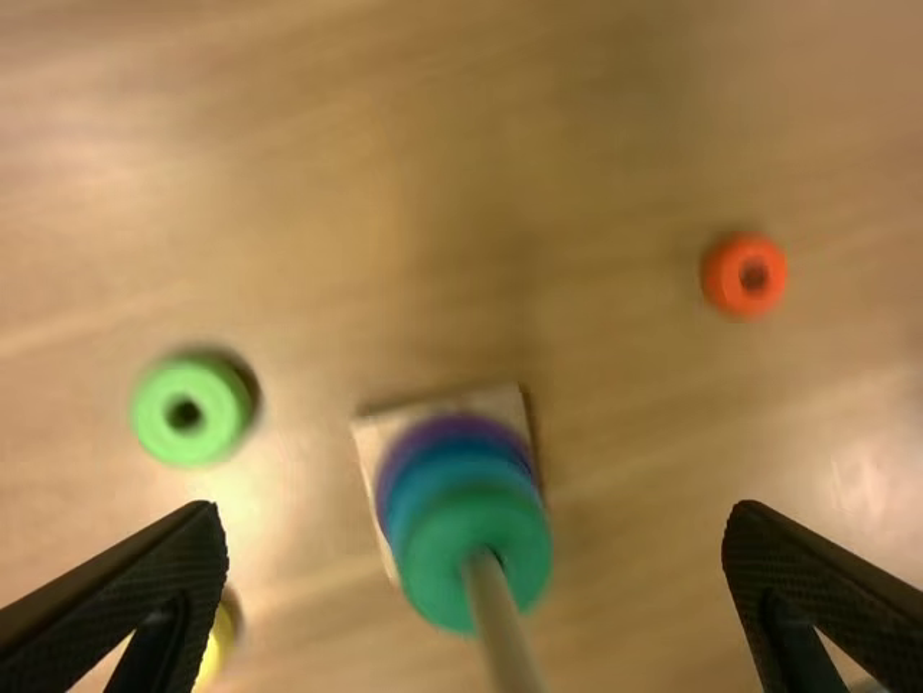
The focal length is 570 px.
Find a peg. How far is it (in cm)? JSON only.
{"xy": [501, 627], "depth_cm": 16.3}
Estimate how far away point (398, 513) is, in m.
0.226
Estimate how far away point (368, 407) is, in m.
0.287
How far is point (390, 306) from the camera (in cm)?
28.2
